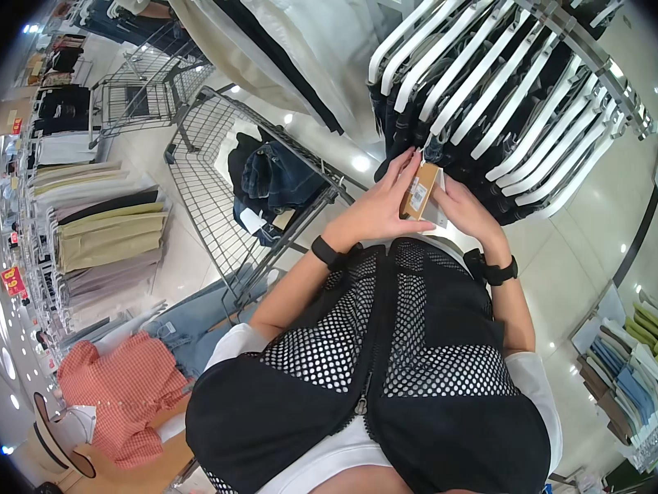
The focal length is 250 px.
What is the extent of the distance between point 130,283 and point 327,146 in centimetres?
196.4

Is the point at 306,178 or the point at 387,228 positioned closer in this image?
the point at 387,228

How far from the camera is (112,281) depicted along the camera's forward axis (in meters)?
1.42

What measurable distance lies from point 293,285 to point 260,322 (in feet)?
0.29

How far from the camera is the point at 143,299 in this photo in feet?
6.84

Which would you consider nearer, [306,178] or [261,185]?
[306,178]

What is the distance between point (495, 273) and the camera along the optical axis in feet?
1.10

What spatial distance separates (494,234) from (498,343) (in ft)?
0.53

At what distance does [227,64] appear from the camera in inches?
22.08

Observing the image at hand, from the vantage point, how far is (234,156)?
1023 millimetres

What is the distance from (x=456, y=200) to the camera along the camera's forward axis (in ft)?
1.10

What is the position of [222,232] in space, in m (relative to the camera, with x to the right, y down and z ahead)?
(-0.410, -0.058, 0.918)

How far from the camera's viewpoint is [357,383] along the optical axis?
0.655 feet

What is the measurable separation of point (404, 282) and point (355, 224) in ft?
0.43

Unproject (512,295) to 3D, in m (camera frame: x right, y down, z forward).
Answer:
(0.293, 0.076, 0.321)

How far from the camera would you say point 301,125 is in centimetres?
150.4

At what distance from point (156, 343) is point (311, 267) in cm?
66.7

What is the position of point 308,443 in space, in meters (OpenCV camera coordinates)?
(-0.018, 0.154, 0.155)

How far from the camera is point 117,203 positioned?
1.45m

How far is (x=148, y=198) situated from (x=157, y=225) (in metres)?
0.23

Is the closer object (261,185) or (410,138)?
(410,138)
